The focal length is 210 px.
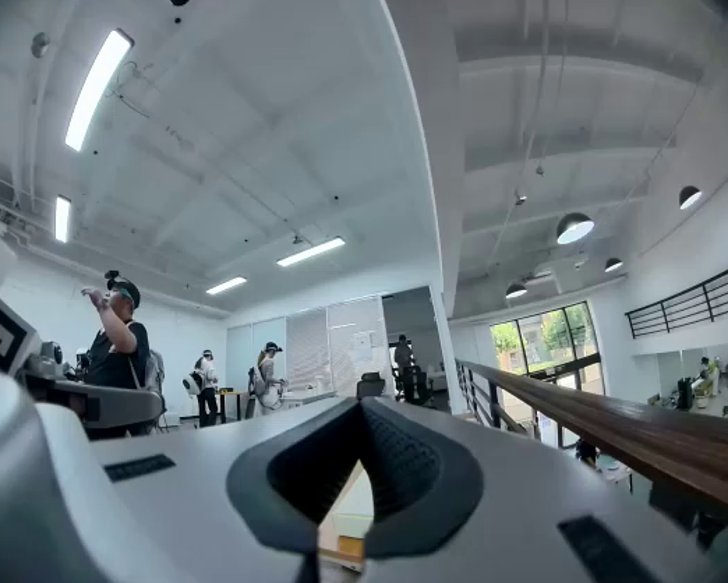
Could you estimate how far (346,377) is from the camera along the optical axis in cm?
349.5

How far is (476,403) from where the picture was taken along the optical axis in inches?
82.21

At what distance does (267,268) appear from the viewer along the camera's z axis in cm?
466.9

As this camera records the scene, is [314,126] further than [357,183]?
No

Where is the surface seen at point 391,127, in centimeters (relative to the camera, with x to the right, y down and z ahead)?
(33.5, -199.9, 217.3)

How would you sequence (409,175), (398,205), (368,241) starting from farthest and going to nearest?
(368,241) → (398,205) → (409,175)

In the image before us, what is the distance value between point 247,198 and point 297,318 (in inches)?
96.89

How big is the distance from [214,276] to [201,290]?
0.66 metres

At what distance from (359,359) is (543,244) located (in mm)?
5295

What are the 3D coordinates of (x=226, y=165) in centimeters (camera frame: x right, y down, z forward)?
(-185.2, -171.8, 228.5)

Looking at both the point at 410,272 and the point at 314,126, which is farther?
the point at 410,272

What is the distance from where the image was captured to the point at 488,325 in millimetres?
5588

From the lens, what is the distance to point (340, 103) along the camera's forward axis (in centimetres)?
185.1

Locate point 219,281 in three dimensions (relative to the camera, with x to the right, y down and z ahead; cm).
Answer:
(-367.2, -27.5, 470.9)

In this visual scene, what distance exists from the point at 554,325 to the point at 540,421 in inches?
111.26

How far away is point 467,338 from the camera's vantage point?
5688mm

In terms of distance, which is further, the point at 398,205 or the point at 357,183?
the point at 398,205

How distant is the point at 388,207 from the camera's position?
3.40 m

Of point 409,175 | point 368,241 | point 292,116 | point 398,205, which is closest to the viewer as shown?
point 292,116

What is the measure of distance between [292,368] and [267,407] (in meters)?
1.29

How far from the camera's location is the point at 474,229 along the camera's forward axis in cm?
385.2

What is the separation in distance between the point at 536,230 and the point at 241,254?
21.424 feet

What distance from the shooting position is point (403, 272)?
3.68 metres
